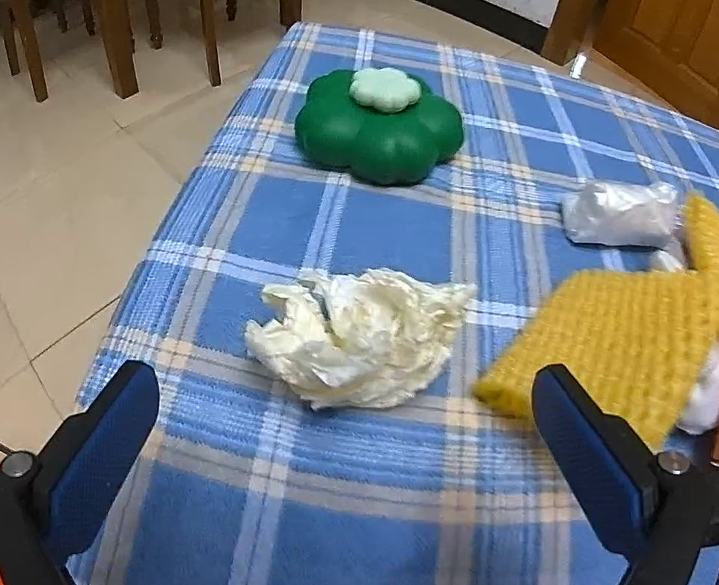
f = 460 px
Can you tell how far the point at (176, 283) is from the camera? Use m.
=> Roughly 0.186 m.
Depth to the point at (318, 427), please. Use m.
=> The camera is 0.160 m from the point at (318, 427).
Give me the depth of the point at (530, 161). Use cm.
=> Estimated at 26.2 cm.
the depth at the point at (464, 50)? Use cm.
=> Looks like 34.3 cm.
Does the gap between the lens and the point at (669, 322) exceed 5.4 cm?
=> Yes.
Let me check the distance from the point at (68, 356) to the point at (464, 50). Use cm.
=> Best guess: 80.6 cm.
